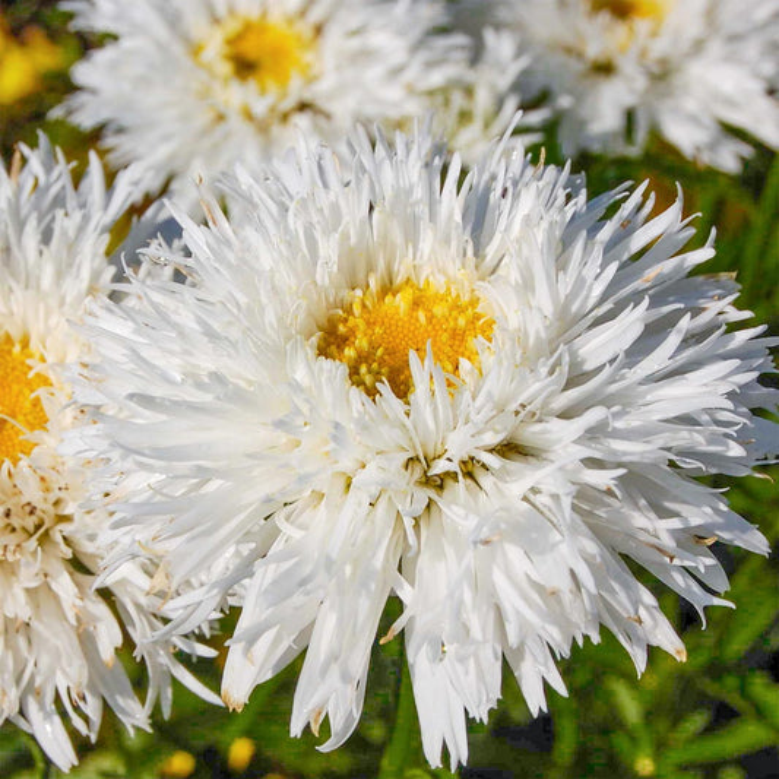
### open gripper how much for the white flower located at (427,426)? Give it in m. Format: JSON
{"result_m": 0.089}

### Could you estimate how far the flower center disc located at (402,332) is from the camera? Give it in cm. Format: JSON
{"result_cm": 22.7}

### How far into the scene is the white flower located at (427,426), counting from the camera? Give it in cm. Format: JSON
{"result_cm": 20.3}

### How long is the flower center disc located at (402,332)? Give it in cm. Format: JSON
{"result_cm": 2.5}

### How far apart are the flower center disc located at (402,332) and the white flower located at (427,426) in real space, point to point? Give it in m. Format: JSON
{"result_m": 0.027}

